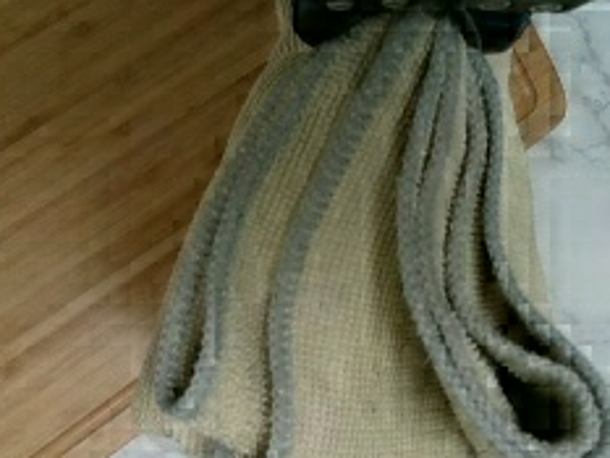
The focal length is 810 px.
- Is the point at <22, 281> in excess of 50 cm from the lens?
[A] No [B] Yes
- [A] No
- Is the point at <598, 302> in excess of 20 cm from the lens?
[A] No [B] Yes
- [B] Yes
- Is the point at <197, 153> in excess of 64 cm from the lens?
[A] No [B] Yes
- [A] No
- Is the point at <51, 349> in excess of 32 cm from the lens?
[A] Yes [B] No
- [A] Yes
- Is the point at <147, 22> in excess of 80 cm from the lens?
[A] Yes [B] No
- [B] No
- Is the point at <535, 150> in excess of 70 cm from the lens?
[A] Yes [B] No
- [B] No
